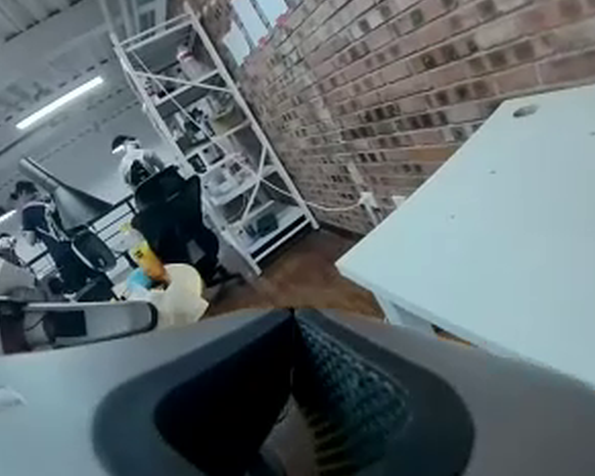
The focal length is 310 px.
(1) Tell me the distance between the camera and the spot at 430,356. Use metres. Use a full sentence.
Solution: The spot at 430,356 has a depth from the camera of 0.08 meters.
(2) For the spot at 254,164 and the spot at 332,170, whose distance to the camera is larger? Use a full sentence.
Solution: Of the spot at 254,164 and the spot at 332,170, the more distant from the viewpoint is the spot at 254,164.
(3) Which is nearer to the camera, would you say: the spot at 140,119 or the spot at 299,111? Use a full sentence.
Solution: Looking at the spot at 140,119 and the spot at 299,111, what sits nearer the lens is the spot at 299,111.
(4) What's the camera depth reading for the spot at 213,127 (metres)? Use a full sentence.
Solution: The range from the camera to the spot at 213,127 is 2.06 meters.
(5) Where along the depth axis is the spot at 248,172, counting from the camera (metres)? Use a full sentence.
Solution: The camera's distance to the spot at 248,172 comes out to 2.39 meters.
